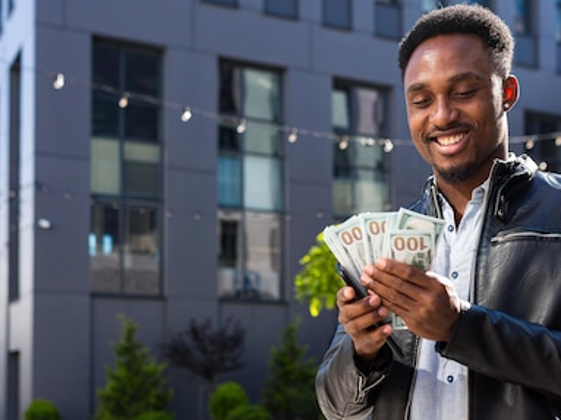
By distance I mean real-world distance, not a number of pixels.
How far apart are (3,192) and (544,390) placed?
86.1 feet

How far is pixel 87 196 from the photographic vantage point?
24246 mm

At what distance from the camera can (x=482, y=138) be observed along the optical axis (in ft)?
7.56

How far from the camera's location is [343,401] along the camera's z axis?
93.9 inches

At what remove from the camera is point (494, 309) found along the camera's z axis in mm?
2168

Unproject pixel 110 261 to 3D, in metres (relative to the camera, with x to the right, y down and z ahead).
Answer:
(-3.74, 1.13, 24.62)

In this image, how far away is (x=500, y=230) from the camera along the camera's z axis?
226cm

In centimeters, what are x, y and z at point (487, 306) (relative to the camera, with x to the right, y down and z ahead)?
(41, 19, 220)

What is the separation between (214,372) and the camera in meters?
24.0

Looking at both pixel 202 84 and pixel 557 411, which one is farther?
pixel 202 84

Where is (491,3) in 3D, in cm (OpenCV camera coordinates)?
(589, -577, 3041)

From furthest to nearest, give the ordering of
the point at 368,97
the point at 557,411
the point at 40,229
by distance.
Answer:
the point at 368,97
the point at 40,229
the point at 557,411

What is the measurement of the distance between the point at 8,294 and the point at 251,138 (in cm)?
694

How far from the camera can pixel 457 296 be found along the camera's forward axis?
2.17 m

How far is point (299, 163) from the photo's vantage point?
1062 inches

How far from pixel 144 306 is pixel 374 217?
2301 centimetres

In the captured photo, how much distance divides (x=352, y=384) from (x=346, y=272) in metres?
0.26

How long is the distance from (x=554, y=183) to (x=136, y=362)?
21.4 meters

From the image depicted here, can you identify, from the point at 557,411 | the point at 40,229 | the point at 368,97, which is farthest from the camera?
the point at 368,97

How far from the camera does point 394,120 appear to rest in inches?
1115

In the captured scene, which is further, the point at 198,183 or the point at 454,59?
the point at 198,183

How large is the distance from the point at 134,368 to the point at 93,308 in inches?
73.3

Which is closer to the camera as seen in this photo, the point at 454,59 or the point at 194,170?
the point at 454,59
